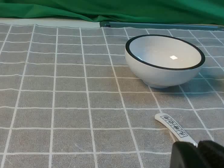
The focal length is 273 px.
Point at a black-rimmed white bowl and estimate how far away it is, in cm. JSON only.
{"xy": [162, 60], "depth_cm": 43.0}
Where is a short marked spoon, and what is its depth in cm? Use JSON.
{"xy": [173, 127], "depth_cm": 32.4}
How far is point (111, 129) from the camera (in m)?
0.33
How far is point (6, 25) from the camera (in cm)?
56.4
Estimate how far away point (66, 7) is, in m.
0.60
